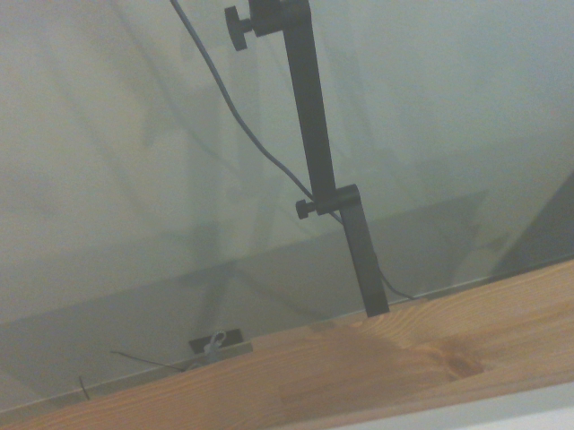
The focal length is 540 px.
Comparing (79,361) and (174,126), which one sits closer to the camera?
(174,126)

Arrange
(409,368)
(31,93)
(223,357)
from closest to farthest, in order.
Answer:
(409,368) < (31,93) < (223,357)

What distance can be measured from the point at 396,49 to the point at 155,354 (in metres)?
0.824

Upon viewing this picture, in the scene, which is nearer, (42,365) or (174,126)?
(174,126)

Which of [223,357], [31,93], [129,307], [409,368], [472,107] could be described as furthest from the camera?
[223,357]

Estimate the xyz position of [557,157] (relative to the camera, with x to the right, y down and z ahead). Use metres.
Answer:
(0.482, -0.114, 0.968)

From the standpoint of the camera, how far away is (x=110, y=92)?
25.78 inches

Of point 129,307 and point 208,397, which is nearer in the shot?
point 208,397

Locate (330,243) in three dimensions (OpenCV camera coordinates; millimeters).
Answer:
(86, 41, 1017)

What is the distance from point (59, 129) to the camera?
26.77 inches

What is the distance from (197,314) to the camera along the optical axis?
3.624 feet

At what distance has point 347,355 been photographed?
1.833 ft

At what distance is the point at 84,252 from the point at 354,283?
55.2 centimetres

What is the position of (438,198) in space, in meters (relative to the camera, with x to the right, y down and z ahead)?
(0.278, -0.042, 0.984)

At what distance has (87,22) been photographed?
1.911 ft

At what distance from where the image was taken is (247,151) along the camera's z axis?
782mm

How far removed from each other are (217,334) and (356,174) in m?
0.507

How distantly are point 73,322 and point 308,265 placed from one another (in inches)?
17.95

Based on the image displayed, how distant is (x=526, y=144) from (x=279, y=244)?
1.488 feet

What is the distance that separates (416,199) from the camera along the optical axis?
3.187ft

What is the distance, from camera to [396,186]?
3.056ft

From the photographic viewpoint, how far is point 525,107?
2.789ft

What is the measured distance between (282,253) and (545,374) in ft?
1.805
